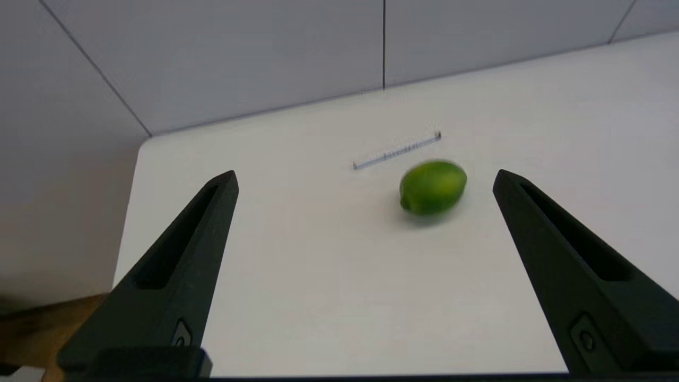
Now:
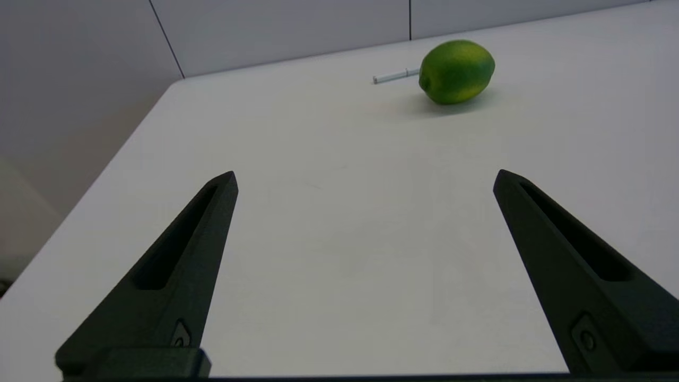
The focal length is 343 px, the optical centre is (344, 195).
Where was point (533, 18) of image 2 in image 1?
[502, 61]
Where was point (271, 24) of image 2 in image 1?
[239, 83]
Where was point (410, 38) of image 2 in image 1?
[384, 86]
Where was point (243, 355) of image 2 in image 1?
out of view
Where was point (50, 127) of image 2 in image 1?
[5, 184]
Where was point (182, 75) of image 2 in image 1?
[148, 133]
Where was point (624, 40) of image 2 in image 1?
[577, 114]
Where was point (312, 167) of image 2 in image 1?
[312, 297]
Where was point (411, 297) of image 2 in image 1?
out of view
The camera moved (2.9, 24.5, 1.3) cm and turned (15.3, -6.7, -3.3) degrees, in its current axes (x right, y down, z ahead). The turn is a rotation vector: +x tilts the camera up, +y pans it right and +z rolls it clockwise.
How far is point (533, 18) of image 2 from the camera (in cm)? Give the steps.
Same point in image 1: (502, 61)
Lens distortion: small
Without the rotation = (502, 61) rotated by (-15.3, 6.7, 3.3) degrees = (547, 164)
Shift in y = 164 - 18 = 146 px
Pixels from centre = 164 - 195 = -31 px
Depth = (focal length · move down - pixels from centre · move ahead) / shift = (343 · 24.5 - (-31) · 1.3) / 146 = (8403.5 - (-40.3)) / 146 = 8443.8 / 146 = 57.8 cm
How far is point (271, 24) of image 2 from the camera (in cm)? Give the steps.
Same point in image 1: (239, 83)
Lens distortion: small
Without the rotation = (239, 83) rotated by (-15.3, 6.7, 3.3) degrees = (289, 176)
Shift in y = 176 - 24 = 152 px
Pixels from centre = 176 - 195 = -19 px
Depth = (focal length · move down - pixels from centre · move ahead) / shift = (343 · 24.5 - (-19) · 1.3) / 152 = (8403.5 - (-24.7)) / 152 = 8428.2 / 152 = 55.4 cm
